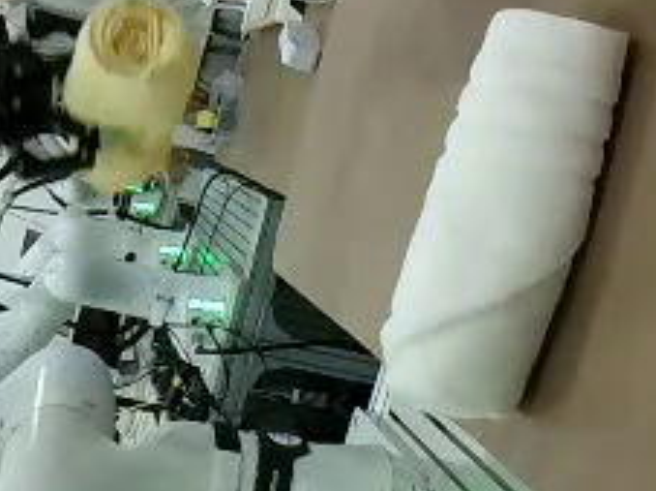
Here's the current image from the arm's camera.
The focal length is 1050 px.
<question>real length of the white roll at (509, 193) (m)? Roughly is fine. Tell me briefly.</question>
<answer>Maybe 0.21 metres.</answer>
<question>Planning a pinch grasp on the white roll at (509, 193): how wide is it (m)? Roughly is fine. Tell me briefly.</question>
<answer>About 0.08 metres.</answer>
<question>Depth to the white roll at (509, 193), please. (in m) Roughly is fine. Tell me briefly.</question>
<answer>Roughly 0.51 metres.</answer>
